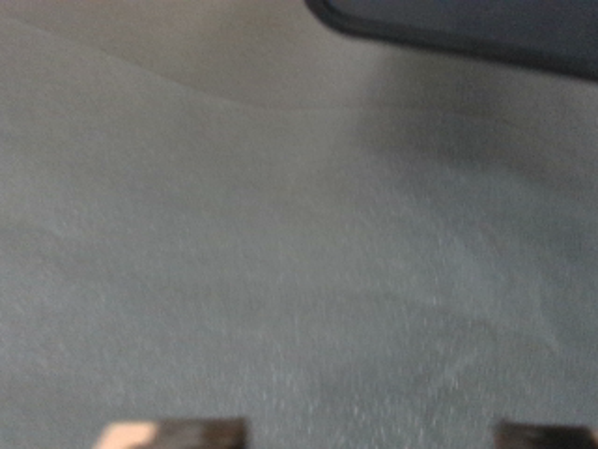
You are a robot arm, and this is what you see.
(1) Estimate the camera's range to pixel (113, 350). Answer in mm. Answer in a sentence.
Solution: In this image, the depth of pixel (113, 350) is roughly 207 millimeters.
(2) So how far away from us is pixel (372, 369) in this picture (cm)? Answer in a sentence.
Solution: The camera sees pixel (372, 369) at a depth of 19.9 centimeters.
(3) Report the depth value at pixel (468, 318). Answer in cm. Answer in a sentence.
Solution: In camera coordinates, pixel (468, 318) has a depth of 21.6 centimeters.
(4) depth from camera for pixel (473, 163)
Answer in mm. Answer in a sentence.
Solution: In camera coordinates, pixel (473, 163) has a depth of 285 millimeters.
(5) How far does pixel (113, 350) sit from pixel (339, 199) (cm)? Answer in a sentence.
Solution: The straight-line distance between pixel (339, 199) and pixel (113, 350) is 11.7 centimeters.
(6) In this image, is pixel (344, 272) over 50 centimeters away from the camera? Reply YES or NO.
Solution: NO
